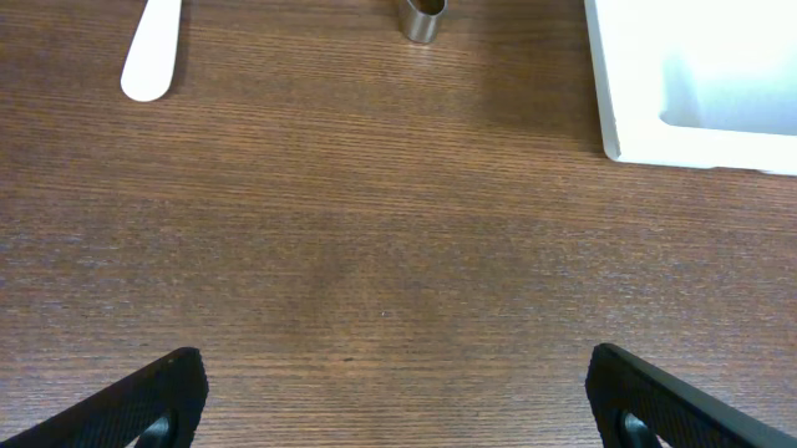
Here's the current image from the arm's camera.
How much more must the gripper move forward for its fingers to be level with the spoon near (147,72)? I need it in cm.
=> 13.3
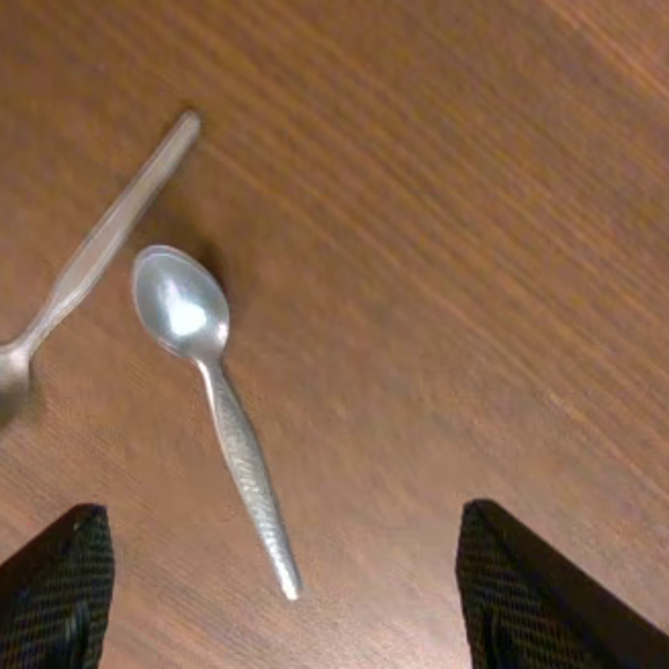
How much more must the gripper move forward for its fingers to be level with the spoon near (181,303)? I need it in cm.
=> 12.2
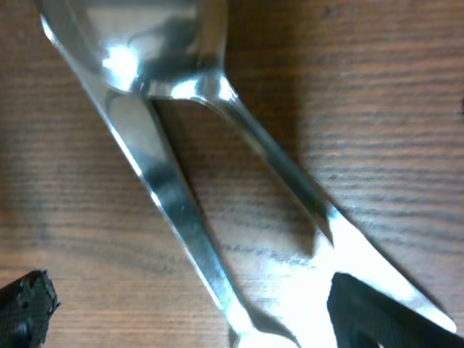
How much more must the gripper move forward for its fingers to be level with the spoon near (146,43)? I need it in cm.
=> 2.1
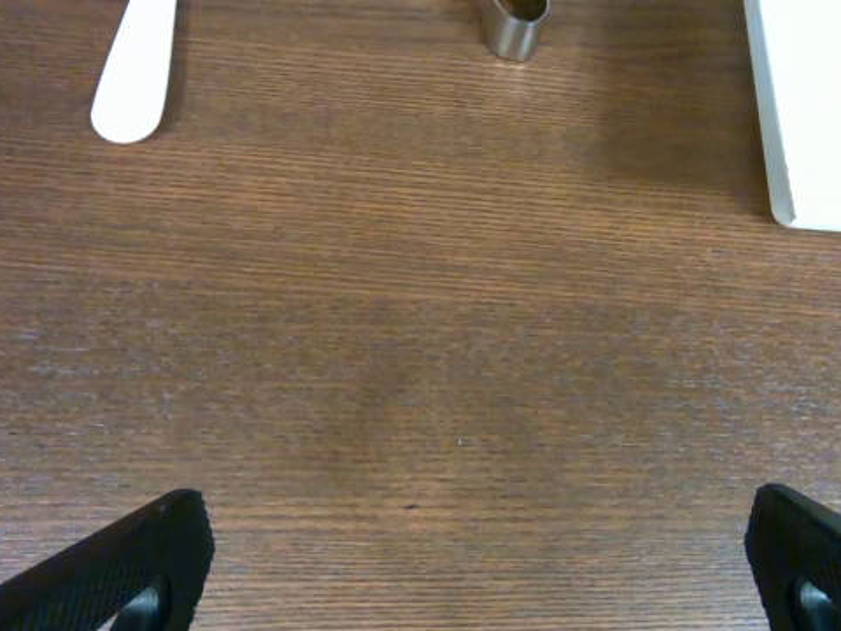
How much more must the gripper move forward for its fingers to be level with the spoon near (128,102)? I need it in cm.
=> 13.3
